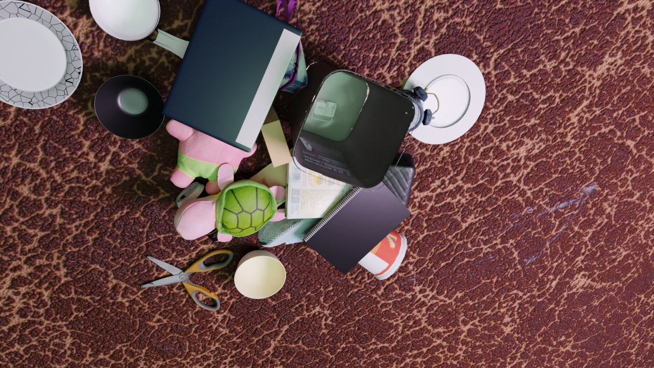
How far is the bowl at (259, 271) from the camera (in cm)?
110.7
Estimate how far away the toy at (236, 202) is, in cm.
95.6
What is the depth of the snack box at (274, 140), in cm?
94.8
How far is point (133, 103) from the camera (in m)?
0.874
